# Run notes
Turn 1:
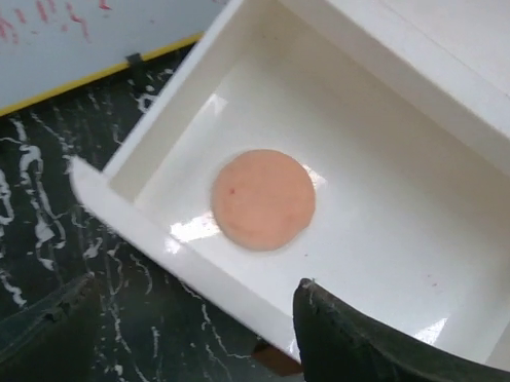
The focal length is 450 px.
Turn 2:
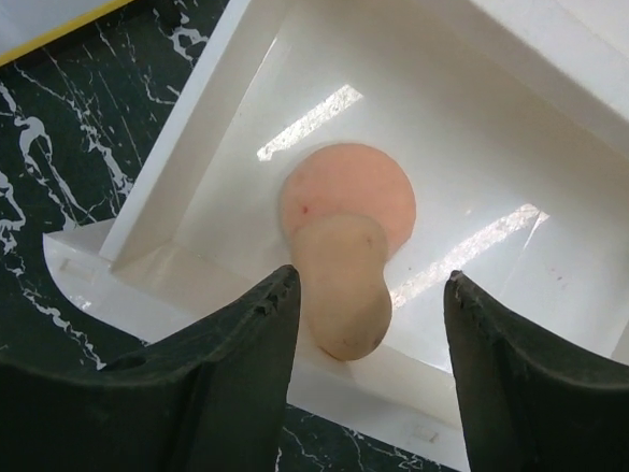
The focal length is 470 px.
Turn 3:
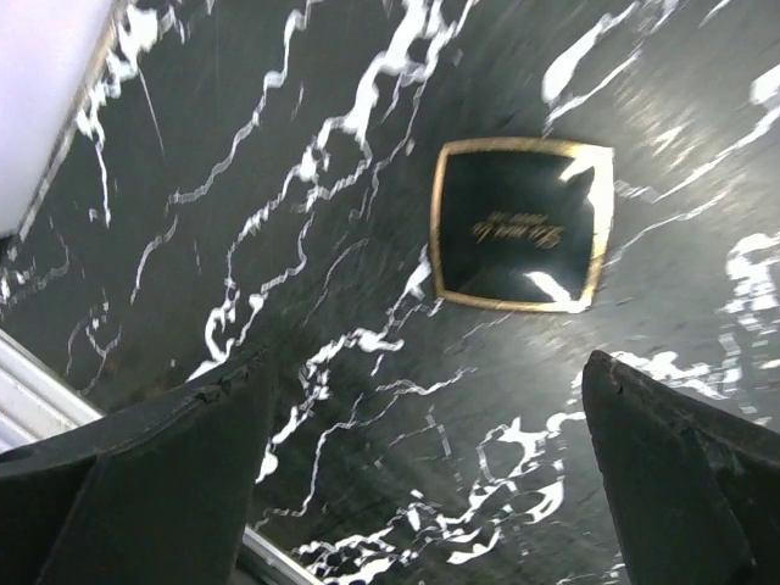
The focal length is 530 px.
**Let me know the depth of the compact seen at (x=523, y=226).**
The compact seen at (x=523, y=226) sits about 19.5 cm away.

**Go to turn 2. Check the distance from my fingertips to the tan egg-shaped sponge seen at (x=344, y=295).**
It's 2.1 cm.

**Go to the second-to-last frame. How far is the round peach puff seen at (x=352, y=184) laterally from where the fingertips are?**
0.9 cm to the left, roughly.

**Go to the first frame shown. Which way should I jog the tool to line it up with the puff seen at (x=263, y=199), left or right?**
Right, as far as I can tell.

